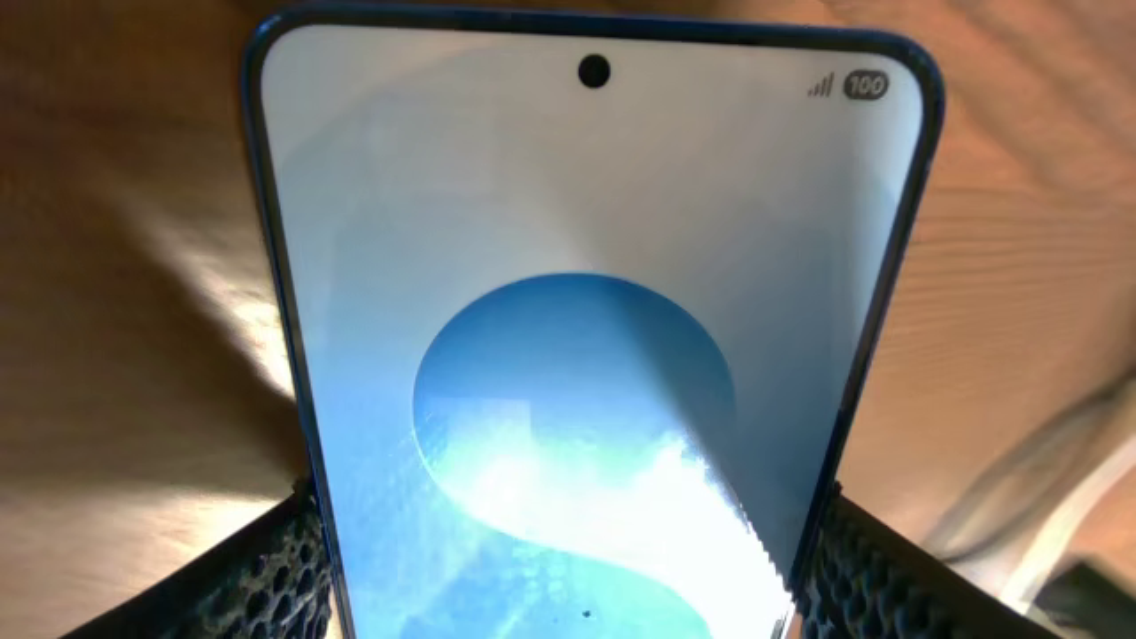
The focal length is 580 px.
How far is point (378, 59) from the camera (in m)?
0.063
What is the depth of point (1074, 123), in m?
0.173
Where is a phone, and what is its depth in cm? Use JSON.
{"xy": [590, 201], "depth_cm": 7.0}
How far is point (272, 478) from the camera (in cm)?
9.8
